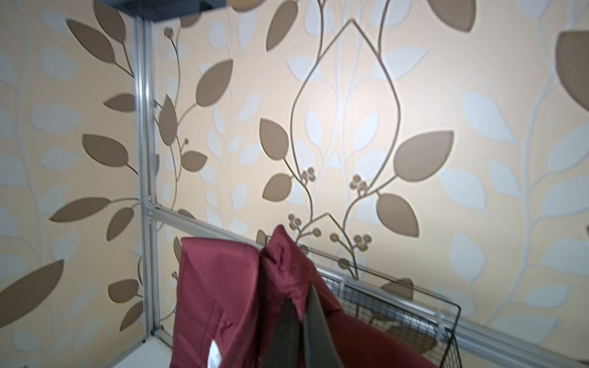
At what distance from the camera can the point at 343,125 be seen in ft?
1.292

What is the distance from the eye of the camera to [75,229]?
1.795 feet

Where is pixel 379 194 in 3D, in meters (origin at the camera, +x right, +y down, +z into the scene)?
(0.145, 0.027, 0.381)

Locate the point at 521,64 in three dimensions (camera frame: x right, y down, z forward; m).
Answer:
(0.306, -0.149, 0.285)

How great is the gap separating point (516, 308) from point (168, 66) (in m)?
0.895

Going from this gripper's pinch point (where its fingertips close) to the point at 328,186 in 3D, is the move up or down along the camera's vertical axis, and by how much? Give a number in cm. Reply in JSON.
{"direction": "up", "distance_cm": 3.6}

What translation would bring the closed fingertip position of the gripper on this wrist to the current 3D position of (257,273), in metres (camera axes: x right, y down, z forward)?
(-0.018, -0.010, 0.000)

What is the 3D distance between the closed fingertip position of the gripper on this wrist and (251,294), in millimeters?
21

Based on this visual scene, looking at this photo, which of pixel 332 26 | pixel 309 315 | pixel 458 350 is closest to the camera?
pixel 309 315

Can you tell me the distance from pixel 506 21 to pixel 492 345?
0.443 meters

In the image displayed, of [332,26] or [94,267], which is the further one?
[94,267]

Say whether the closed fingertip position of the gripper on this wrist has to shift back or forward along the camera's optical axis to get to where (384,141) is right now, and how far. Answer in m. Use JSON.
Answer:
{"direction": "forward", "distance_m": 0.272}

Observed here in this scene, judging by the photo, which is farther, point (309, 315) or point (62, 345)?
point (62, 345)

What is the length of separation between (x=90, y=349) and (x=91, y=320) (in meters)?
0.086

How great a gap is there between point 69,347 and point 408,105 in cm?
101.8

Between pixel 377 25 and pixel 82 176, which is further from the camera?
pixel 82 176

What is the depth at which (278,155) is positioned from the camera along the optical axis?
462mm

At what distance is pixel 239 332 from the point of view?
0.090 metres

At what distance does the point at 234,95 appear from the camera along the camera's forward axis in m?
0.494

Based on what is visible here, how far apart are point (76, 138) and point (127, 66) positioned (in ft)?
0.737

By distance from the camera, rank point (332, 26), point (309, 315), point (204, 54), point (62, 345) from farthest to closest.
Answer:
point (62, 345), point (204, 54), point (332, 26), point (309, 315)

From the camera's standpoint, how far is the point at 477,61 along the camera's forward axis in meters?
0.304

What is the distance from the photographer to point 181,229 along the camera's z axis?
1.998 ft

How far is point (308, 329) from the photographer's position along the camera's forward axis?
6.4 centimetres

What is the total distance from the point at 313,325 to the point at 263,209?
1.456 feet

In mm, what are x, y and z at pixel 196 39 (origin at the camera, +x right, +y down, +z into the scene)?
(-266, -334, 528)

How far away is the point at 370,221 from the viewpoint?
39.3 centimetres
